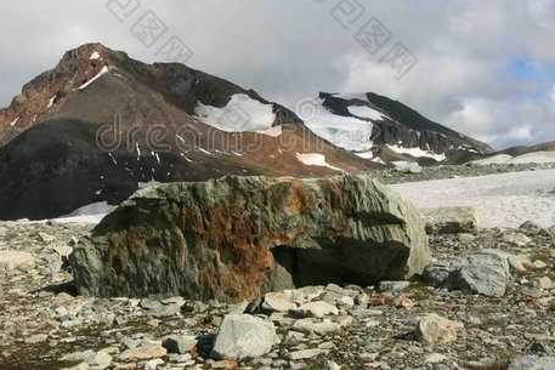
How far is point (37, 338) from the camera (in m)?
10.266
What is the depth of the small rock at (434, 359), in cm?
760.5
